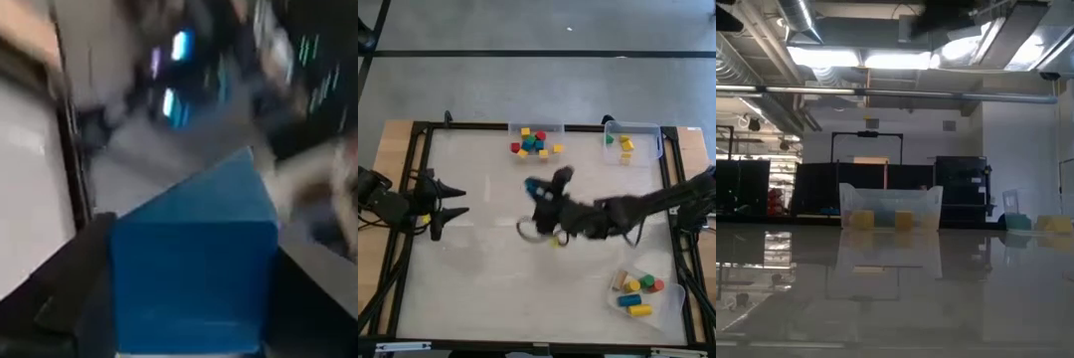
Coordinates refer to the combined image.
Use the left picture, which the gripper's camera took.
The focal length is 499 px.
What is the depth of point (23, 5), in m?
0.755
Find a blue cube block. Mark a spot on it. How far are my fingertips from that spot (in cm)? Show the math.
Where the fingertips would meet: pixel (177, 234), depth: about 10.9 cm
Blue cube block: pixel (192, 266), depth: about 8.7 cm
Ahead = object depth - fingertip depth = 8.7 - 10.9 = -2.2 cm
Right of the fingertips: about 0.1 cm
Down from the fingertips: about 0.2 cm
Total distance = sqrt(ahead^2 + right^2 + down^2) = sqrt((-2.2)^2 + 0.1^2 + 0.2^2) = 2.2 cm
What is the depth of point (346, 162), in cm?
348.5
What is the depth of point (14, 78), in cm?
62.6
